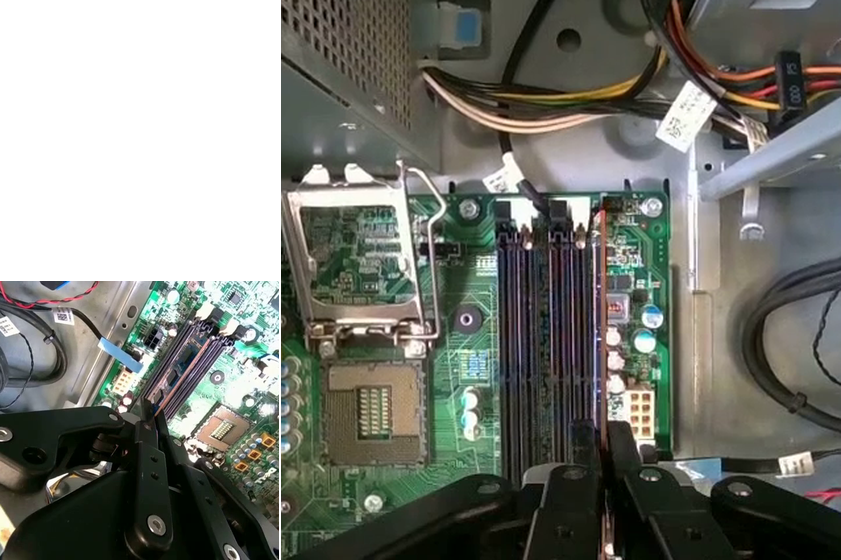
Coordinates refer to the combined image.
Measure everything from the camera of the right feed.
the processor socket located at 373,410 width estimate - 4.0 cm
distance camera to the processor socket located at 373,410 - 20.7 cm
